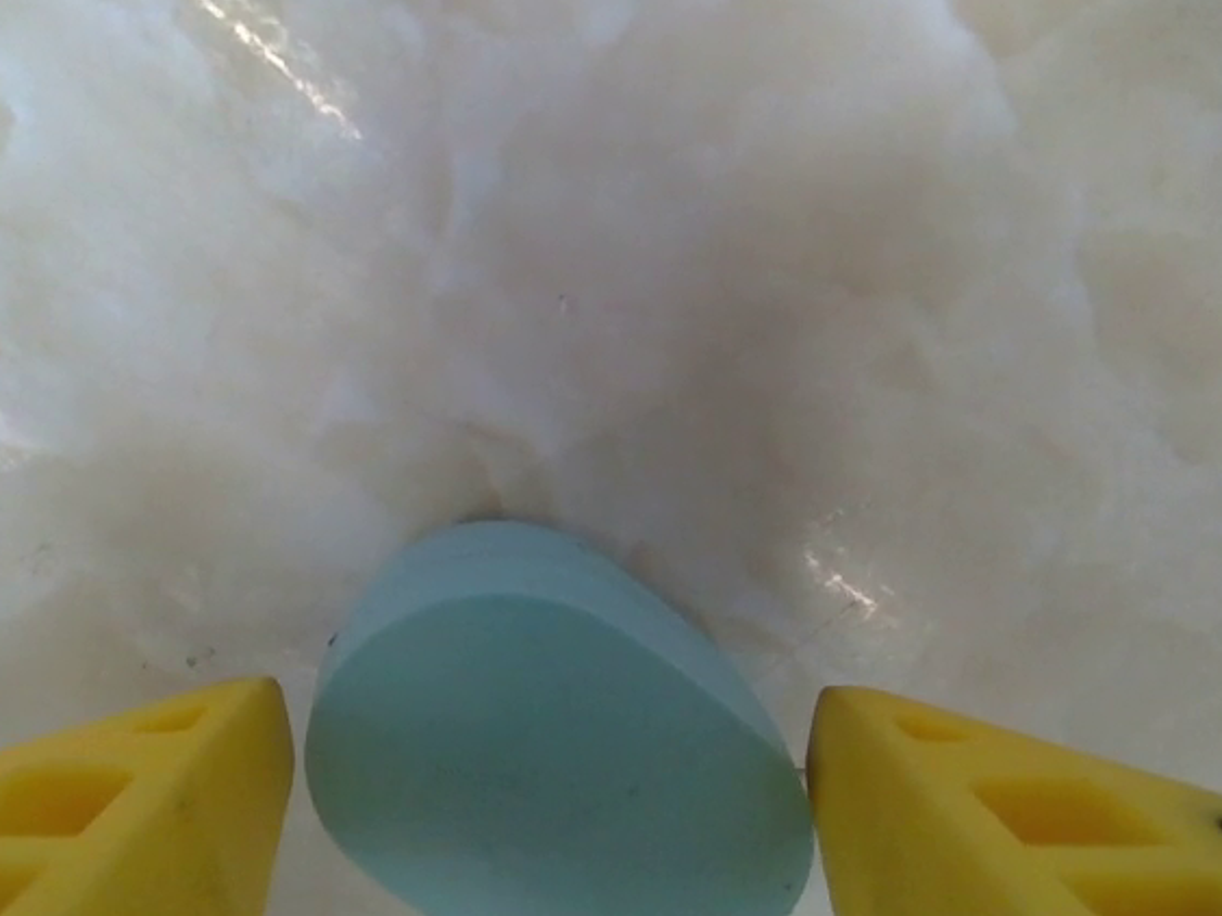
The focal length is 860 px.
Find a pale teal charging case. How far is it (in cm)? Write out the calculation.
Pixel: (541, 756)
Endpoints: (311, 726), (773, 726)
Span in the image = 773 - 311 = 462 px
Actual span ≈ 4.7 cm
Depth = focal length × actual span / span in the image = 860 × 4.7 / 462 = 8.7 cm
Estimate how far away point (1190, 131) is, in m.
0.098
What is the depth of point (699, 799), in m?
0.086
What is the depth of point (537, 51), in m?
0.092
